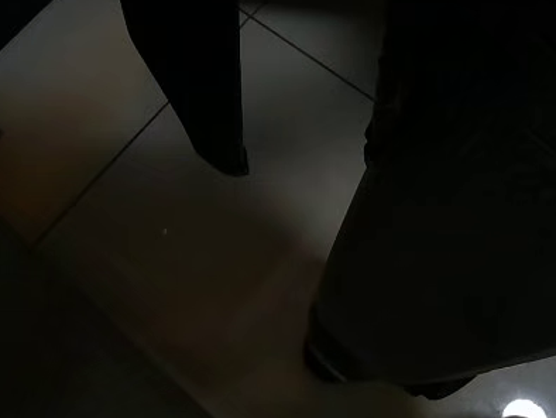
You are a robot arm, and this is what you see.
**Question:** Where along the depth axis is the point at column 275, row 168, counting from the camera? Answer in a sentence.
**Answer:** The camera is separated from the point at column 275, row 168 by 0.646 m.

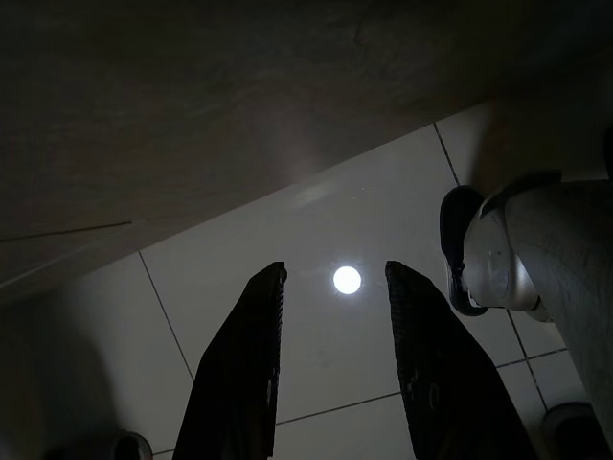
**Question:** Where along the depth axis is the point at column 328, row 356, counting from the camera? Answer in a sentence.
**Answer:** The camera is separated from the point at column 328, row 356 by 0.685 m.

